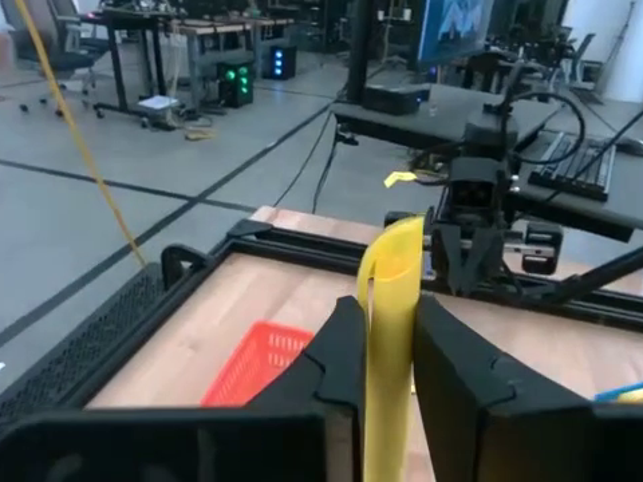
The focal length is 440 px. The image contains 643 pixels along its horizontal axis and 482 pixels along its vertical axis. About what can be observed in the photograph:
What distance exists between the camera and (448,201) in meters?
0.471

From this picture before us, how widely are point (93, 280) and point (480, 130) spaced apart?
2.046 meters

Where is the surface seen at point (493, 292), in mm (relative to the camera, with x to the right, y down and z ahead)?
(259, 77, 633)

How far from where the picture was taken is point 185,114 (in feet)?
14.208

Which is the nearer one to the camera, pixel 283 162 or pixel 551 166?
pixel 551 166

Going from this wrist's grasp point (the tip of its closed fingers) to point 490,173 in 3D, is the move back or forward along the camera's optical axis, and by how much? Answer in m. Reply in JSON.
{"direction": "forward", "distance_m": 0.318}

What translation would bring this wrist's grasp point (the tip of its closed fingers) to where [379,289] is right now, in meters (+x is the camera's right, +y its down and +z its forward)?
(-0.004, -0.009, -0.011)

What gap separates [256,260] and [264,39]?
534.3 centimetres

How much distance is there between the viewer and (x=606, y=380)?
50.4 centimetres

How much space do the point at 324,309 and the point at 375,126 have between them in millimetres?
575

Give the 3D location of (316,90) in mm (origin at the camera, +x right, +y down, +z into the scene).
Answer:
(-49, -1903, 5494)

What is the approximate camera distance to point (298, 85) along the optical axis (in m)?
5.628

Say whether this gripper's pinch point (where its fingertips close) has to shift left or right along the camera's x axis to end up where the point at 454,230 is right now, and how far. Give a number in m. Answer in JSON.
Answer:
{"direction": "right", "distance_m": 0.120}

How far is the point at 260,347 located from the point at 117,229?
226.6cm

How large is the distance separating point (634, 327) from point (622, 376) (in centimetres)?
11.4

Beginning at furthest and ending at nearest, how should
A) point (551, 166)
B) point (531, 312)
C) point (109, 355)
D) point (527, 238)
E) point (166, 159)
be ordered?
point (166, 159), point (551, 166), point (531, 312), point (109, 355), point (527, 238)

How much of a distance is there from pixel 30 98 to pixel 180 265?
504.8cm

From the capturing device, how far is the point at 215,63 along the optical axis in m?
4.657

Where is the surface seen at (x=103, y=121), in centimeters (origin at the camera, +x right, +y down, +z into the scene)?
(-203.3, -112.5, 419.2)

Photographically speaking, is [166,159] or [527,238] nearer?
[527,238]

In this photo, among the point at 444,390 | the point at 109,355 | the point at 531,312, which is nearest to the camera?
the point at 444,390

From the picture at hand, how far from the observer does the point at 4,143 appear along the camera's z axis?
3.521 metres

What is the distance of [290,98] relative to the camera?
530.1cm

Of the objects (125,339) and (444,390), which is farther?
(125,339)

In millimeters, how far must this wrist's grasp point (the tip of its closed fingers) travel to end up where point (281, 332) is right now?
390

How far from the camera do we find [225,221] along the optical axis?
2.625 metres

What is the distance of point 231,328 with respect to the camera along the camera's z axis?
563mm
